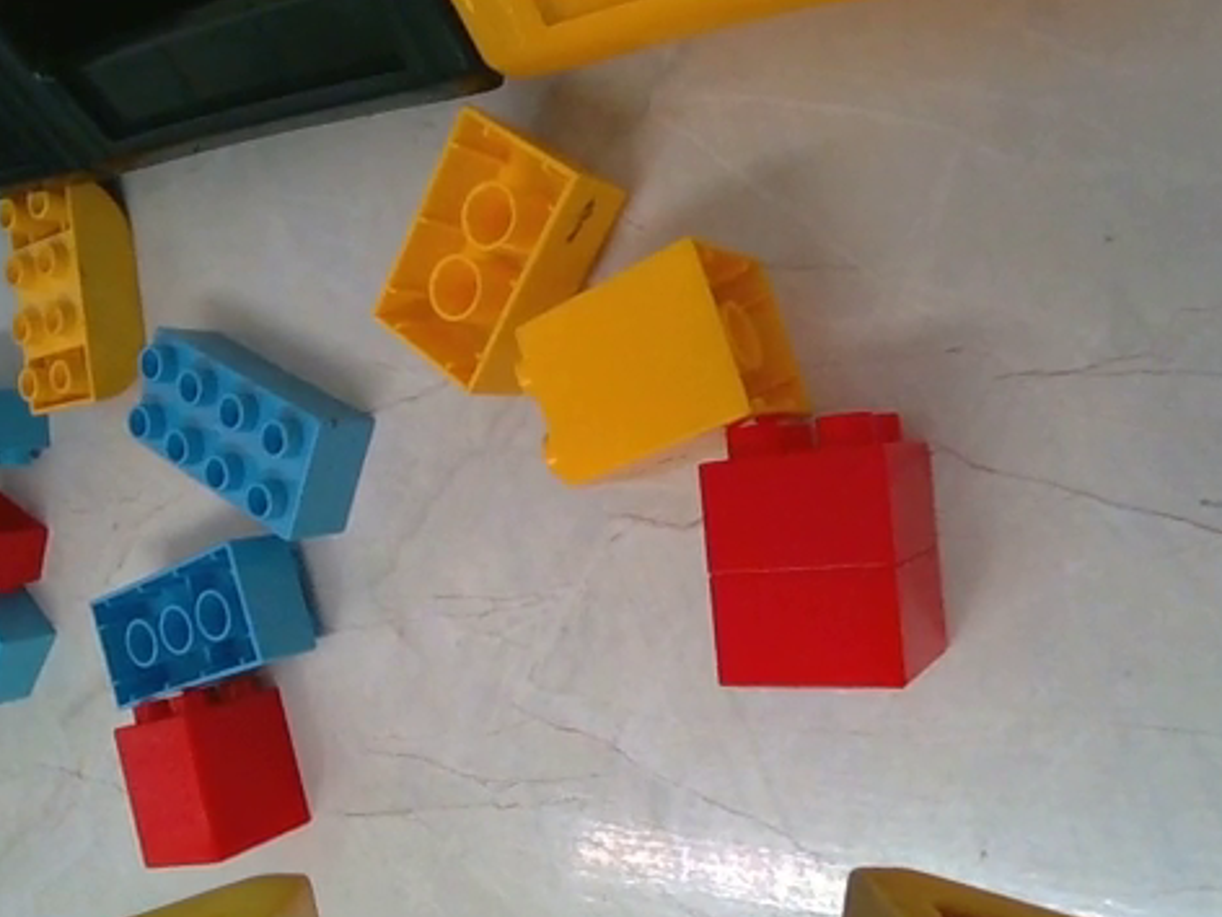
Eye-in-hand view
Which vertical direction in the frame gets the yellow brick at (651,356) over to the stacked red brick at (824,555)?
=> down
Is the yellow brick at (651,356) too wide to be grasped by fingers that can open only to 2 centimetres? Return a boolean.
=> true
